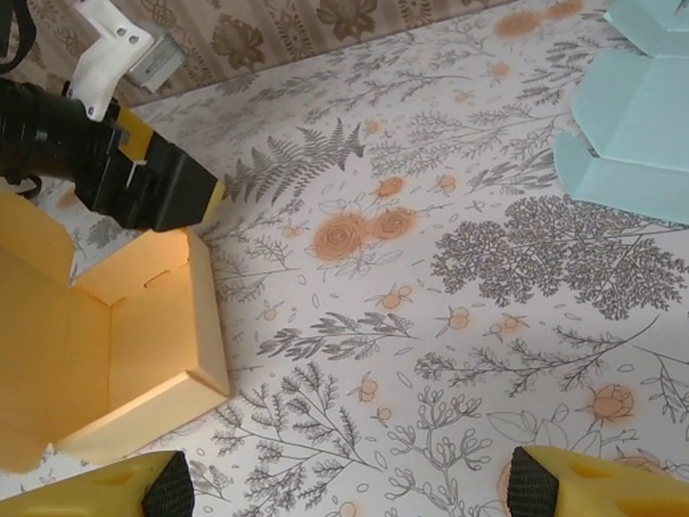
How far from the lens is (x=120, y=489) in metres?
0.073

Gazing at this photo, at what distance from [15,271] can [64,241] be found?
54mm

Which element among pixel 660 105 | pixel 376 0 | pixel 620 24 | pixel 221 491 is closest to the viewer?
pixel 221 491

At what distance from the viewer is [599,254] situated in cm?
30.4

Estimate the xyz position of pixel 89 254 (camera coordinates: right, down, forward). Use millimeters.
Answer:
(-248, -4, 503)

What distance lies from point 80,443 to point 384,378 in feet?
0.615

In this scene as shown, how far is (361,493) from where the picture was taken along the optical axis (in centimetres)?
26.9

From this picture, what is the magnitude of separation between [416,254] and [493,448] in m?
0.140

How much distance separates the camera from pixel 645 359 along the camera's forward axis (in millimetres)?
258

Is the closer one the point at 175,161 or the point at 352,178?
the point at 175,161

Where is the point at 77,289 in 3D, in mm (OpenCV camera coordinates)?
(-212, 24, 410)

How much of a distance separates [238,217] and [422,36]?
261 mm

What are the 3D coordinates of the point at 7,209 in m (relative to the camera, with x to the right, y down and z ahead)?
(-0.236, -0.034, 0.361)

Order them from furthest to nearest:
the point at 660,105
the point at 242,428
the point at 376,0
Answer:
1. the point at 376,0
2. the point at 660,105
3. the point at 242,428

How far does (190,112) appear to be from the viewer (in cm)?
60.8

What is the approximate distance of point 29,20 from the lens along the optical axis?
0.322 m

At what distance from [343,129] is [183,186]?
17.2 centimetres

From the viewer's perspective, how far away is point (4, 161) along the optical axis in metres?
0.318

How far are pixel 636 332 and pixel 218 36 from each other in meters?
0.553

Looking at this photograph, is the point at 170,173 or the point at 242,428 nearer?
the point at 242,428

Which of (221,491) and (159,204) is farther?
(159,204)

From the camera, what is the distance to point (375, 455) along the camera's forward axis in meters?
0.279

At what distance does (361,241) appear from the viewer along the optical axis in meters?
0.381
